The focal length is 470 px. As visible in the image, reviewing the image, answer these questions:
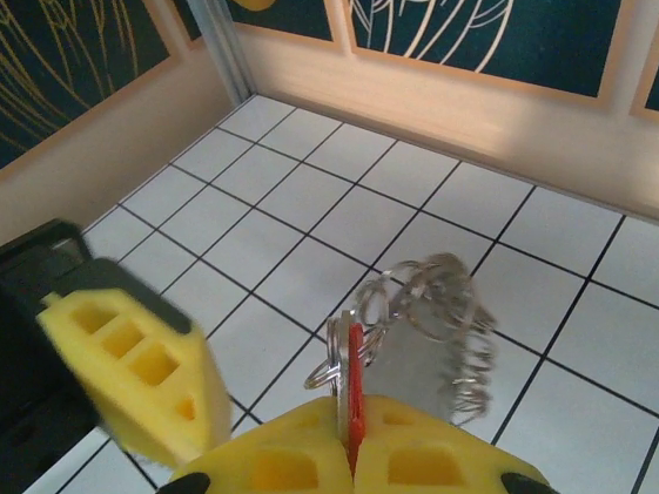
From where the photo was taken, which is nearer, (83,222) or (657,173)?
(657,173)

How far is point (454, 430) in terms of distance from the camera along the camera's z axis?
74 millimetres

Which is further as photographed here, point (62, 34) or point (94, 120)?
point (94, 120)

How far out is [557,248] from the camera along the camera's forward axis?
48.5cm

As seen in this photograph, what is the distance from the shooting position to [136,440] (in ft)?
0.422

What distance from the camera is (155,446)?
119 millimetres

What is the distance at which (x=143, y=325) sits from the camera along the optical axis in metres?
0.126

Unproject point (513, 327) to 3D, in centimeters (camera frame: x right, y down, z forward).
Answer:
(17.8, 7.8, 44.0)

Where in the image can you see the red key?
[355, 359]

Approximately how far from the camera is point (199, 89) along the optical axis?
2.616 ft

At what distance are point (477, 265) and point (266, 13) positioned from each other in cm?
48.9

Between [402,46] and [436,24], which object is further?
[402,46]

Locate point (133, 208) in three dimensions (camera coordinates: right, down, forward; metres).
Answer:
(-0.288, -0.057, 0.689)

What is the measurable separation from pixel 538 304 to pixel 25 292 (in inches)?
17.09

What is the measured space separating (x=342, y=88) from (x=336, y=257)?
0.958ft

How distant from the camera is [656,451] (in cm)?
34.9

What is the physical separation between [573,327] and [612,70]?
0.244m

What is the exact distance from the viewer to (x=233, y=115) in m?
0.791
